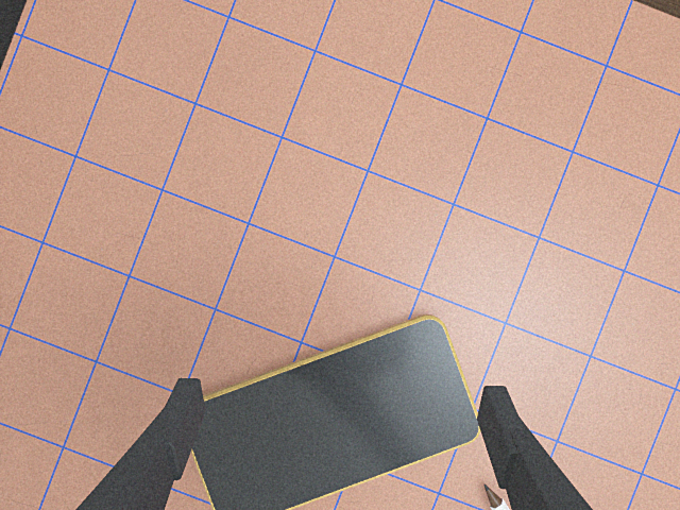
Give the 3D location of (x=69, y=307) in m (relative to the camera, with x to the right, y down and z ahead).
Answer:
(-0.155, 0.030, 0.254)

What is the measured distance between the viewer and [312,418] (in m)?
0.247

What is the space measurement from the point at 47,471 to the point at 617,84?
396 mm

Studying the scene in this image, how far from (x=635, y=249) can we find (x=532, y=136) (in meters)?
0.088

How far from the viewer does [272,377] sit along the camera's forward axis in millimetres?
247

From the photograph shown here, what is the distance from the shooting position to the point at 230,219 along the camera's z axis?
0.254 metres

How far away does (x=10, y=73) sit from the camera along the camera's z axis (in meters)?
0.252

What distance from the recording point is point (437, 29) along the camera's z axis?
9.97 inches

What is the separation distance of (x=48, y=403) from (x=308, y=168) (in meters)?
0.201

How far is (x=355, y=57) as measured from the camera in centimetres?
25.3

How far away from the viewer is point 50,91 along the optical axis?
0.253 meters

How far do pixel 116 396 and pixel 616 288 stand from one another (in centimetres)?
29.5

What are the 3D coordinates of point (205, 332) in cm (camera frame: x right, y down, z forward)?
(-7.7, 4.4, 25.4)

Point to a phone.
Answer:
[335, 419]

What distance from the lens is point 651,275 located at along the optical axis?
0.255m
